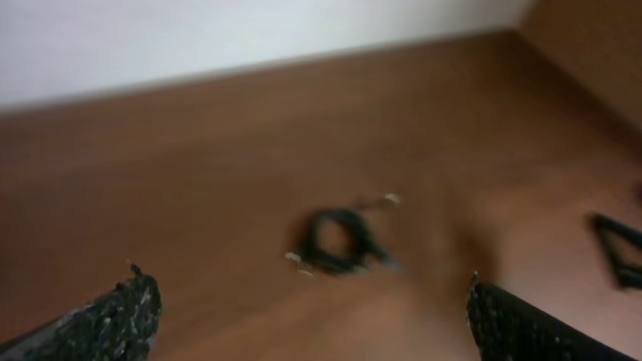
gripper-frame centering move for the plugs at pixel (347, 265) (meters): 0.035 to the right, then 0.225 down
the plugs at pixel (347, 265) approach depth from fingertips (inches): 10.9
